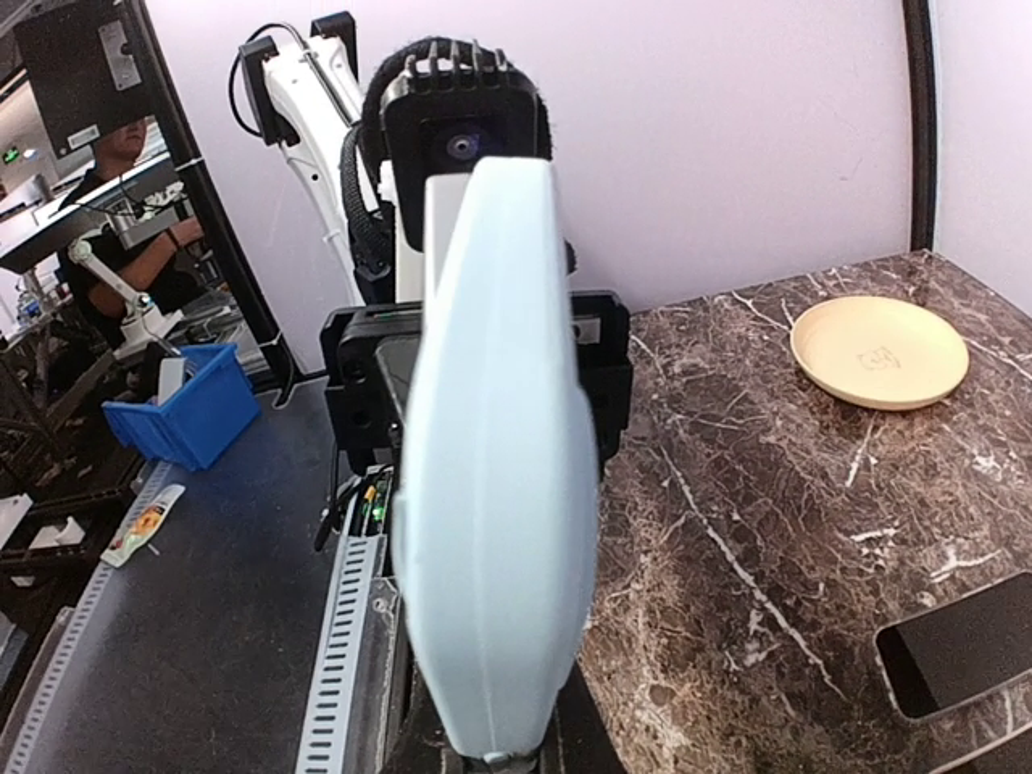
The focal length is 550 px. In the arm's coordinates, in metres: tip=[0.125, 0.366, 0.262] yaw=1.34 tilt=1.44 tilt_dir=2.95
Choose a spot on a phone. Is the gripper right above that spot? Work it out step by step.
Phone: at (929, 676)
Spot straight below the gripper: below the picture
Offset right in the picture ≈ 0.211 m
Offset up in the picture ≈ 0.053 m
Picture right, in the arm's axes = (cos(yaw), sin(yaw)) = (cos(1.34), sin(1.34)) = (0.229, 0.973)
Picture up, in the arm's axes = (-sin(yaw), cos(yaw)) = (-0.973, 0.229)
Move = offset right × picture right + offset up × picture up = 0.211 × (0.229, 0.973) + 0.053 × (-0.973, 0.229) = (-0.003, 0.217) m
Goal = tip + move = (0.125, 0.366) + (-0.003, 0.217) = (0.122, 0.583) m
Length of the move = √((-0.003)² + 0.217²) = 0.217 m
Lined up (within 0.02 m)? 0.217 ≥ 0.02, so no
